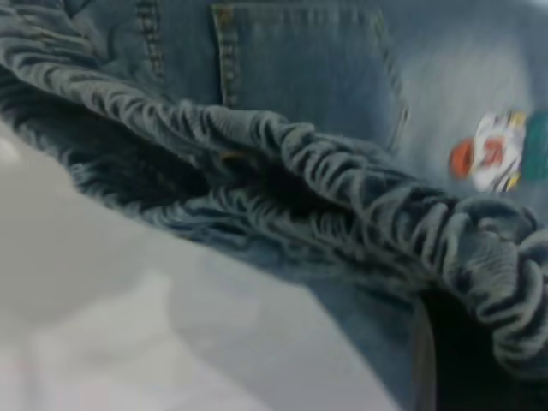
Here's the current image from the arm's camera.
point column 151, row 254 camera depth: 11 inches
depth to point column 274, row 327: 12 inches
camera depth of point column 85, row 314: 10 inches
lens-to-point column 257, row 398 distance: 12 inches
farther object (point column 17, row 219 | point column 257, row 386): point column 257, row 386
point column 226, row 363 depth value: 12 inches
